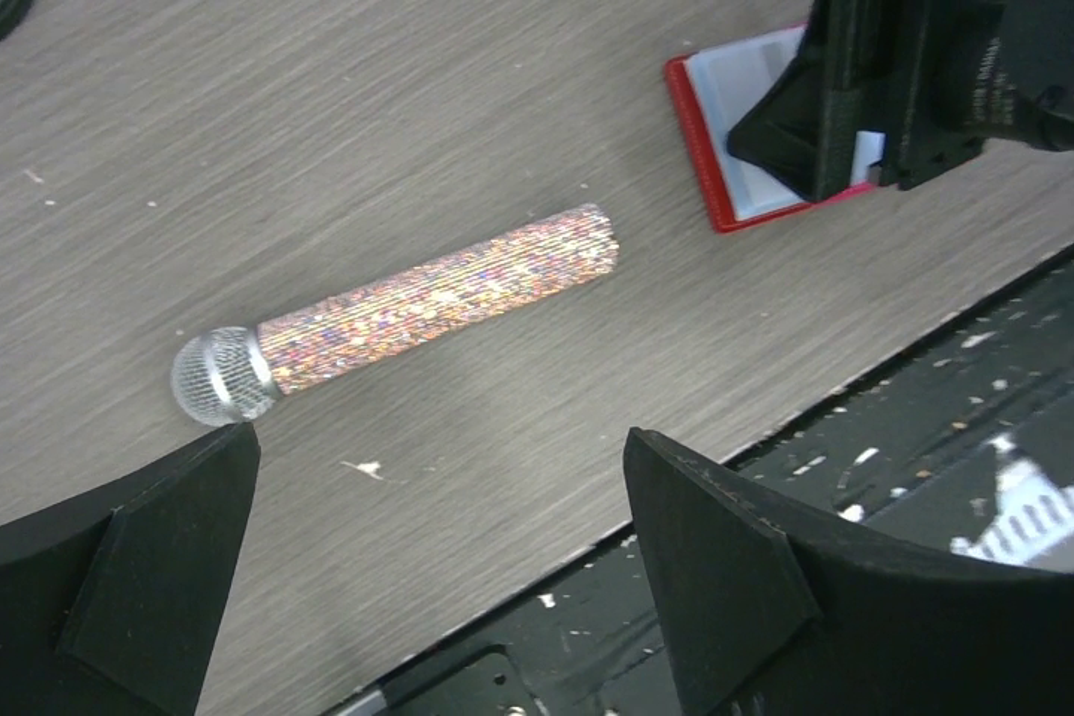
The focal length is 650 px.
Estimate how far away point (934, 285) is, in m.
0.367
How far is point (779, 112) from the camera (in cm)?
30.6
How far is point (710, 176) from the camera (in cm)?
35.5
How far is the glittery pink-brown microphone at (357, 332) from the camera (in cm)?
31.9
